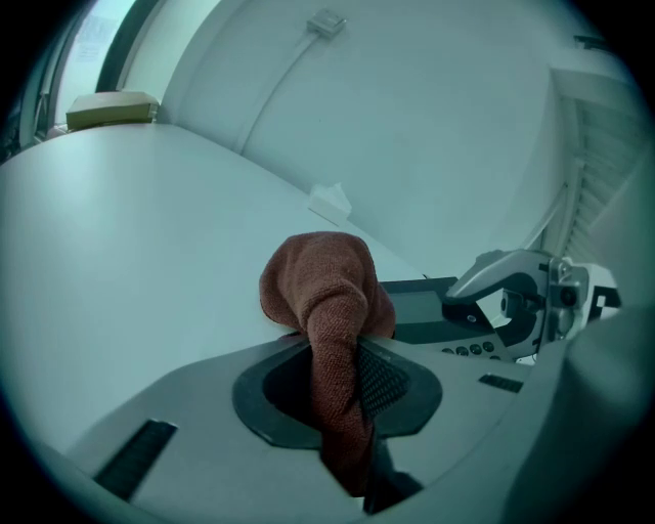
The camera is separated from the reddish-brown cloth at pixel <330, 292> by 0.095 m.
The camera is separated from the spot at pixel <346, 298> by 0.094 m.
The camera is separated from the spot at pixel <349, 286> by 0.097 m.
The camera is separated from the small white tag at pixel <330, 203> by 0.351 m.
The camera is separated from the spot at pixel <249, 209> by 0.216 m.
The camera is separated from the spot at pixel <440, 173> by 0.461 m.
